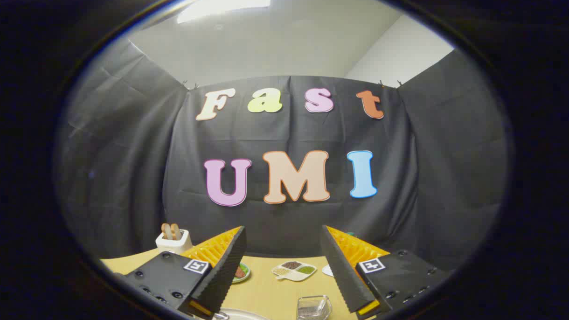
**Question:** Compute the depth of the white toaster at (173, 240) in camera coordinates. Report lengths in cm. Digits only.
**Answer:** 40.8

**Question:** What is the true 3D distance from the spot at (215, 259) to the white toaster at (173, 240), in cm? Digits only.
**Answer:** 59.8

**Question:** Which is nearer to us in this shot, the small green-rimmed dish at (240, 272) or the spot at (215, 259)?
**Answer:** spot at (215, 259)

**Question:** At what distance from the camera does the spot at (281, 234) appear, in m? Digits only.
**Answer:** 0.708

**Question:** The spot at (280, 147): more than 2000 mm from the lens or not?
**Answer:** No.

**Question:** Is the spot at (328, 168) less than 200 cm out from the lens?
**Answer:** Yes.

